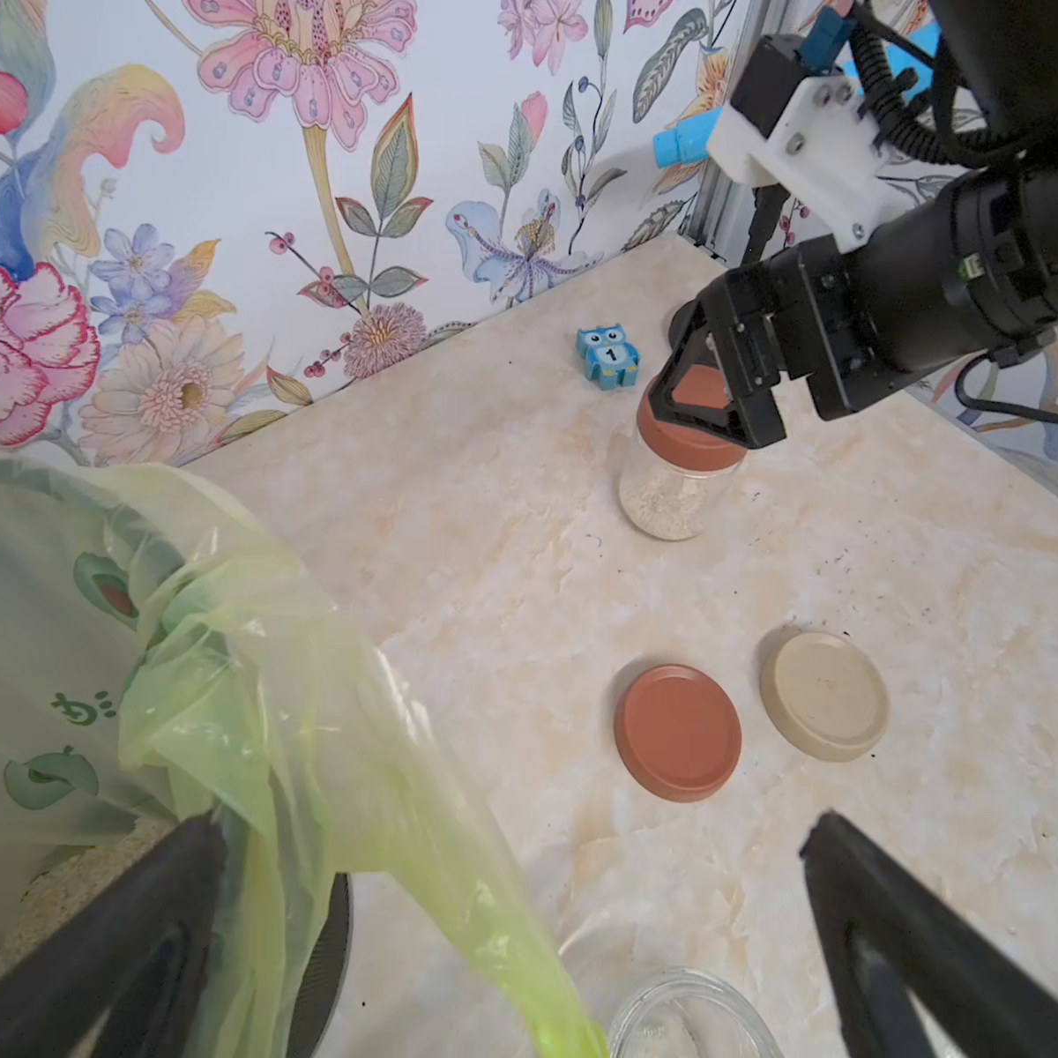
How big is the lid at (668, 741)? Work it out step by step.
Actual size: about 8.3 cm
Edges: (634, 777), (721, 689)
Size in the image = sqrt((721 - 634)^2 + (777 - 689)^2) = 124 px
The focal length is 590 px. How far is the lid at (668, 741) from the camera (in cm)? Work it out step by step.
Distance from the camera = focal length * actual size / size in the image = 590 * 8.3 / 124 = 39.5 cm
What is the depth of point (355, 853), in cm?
15.0
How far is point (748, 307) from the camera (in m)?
0.235
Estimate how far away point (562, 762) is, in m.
0.401
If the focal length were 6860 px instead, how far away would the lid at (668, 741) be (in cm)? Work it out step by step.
Distance from the camera = focal length * actual size / size in the image = 6860 * 8.3 / 124 = 459.2 cm
